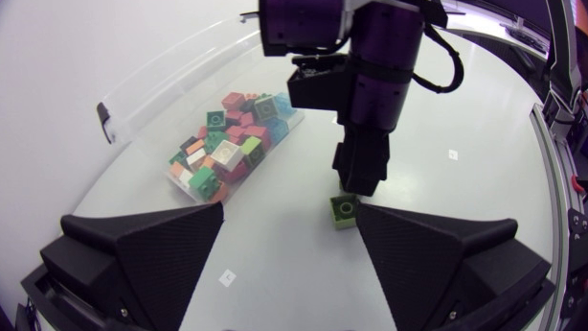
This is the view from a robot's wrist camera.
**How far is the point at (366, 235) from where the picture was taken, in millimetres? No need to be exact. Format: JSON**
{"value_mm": 98}

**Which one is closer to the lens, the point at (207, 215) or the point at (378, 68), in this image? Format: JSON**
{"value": "point at (207, 215)"}

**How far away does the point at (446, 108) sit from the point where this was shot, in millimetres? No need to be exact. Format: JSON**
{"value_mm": 319}

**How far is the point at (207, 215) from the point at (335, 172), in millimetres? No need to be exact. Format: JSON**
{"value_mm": 217}

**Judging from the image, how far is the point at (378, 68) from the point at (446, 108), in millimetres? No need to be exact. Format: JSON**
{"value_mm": 290}

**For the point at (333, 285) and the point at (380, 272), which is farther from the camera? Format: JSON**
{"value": "point at (333, 285)"}

